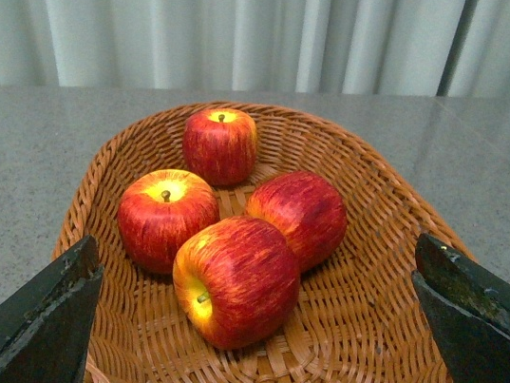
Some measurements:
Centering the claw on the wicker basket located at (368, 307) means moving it 3.6 inches right and 5.5 inches down.
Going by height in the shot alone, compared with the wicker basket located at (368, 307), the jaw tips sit higher.
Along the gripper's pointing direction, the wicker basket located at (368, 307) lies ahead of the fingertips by 3.5 inches.
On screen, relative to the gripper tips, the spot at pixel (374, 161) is higher.
